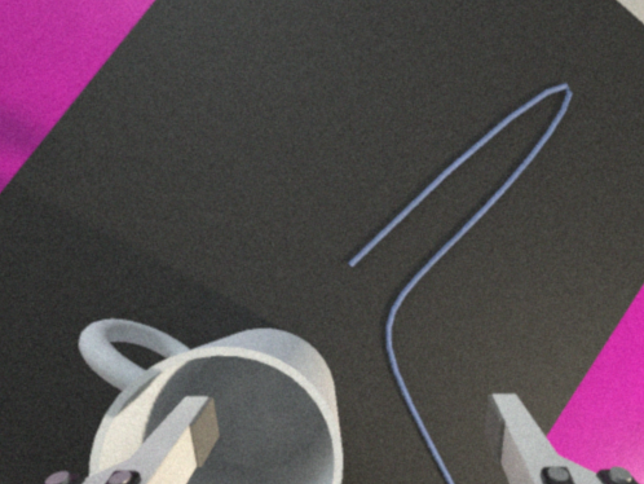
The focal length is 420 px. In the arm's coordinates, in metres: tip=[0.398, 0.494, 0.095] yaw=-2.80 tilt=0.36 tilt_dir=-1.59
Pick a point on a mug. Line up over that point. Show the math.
Mug: at (251, 460)
Where the gripper would land: (339, 365)
Offset right in the picture ≈ -0.052 m
Offset up in the picture ≈ -0.053 m
Picture right, in the arm's axes = (cos(yaw), sin(yaw)) = (cos(-2.80), sin(-2.80)) = (-0.942, -0.335)
Picture up, in the arm's axes = (-sin(yaw), cos(yaw)) = (0.335, -0.942)
Move = offset right × picture right + offset up × picture up = -0.052 × (-0.942, -0.335) + (-0.053) × (0.335, -0.942) = (0.031, 0.067) m
New position = tip + move = (0.398, 0.494) + (0.031, 0.067) = (0.429, 0.561) m
Length of the move = √(0.031² + 0.067²) = 0.074 m
Lined up before moving (within 0.02 m)? 0.074 ≥ 0.02, so no
